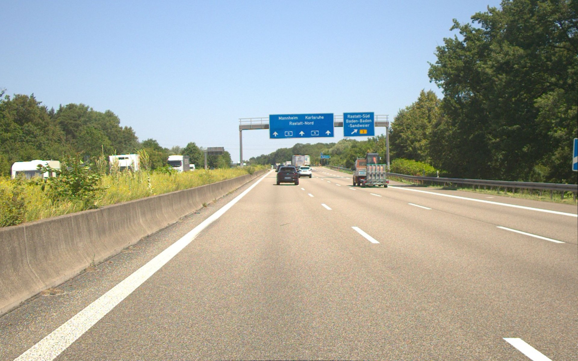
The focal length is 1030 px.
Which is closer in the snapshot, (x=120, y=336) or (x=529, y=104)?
(x=120, y=336)

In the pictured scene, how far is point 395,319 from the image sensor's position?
1052 cm

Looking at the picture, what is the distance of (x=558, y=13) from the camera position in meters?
68.6

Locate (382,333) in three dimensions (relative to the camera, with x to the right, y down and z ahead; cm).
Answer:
(89, 145, 962)

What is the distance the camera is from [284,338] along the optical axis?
9260mm

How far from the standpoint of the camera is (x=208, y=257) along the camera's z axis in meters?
17.6

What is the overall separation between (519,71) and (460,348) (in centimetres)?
6821

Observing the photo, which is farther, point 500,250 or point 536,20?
point 536,20

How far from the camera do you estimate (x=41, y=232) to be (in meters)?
12.8

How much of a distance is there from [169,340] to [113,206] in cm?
989

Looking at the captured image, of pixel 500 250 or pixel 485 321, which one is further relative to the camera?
pixel 500 250

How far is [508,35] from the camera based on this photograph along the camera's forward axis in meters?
74.3

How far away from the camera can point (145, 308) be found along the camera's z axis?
11.3m

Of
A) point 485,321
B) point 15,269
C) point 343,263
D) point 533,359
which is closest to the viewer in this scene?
point 533,359

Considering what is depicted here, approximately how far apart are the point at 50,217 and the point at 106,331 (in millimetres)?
5032

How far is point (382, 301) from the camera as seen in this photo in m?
11.9

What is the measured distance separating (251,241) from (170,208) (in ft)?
20.8

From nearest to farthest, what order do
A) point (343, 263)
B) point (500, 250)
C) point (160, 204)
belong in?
point (343, 263) → point (500, 250) → point (160, 204)

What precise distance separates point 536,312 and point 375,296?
2.17 m

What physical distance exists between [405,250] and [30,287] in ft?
30.8

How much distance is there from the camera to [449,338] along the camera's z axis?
930cm

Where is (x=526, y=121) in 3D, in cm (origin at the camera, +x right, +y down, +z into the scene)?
(1636, -375, 7044)

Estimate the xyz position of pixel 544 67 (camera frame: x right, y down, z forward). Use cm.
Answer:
(1742, -736, 6989)
